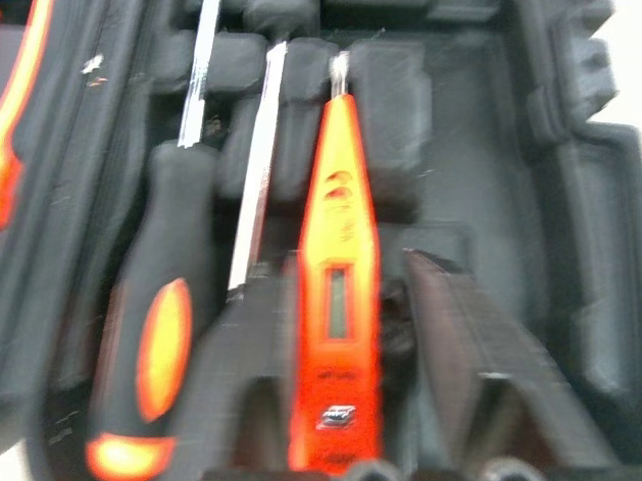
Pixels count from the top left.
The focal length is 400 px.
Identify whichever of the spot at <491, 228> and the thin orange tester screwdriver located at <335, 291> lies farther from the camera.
spot at <491, 228>
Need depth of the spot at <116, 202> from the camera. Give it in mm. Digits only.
107
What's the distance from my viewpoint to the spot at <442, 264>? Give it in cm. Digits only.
9.6
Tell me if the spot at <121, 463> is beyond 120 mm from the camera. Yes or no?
no
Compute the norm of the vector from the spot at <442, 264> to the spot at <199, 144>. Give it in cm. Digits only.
7.4
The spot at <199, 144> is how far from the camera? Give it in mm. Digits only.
114
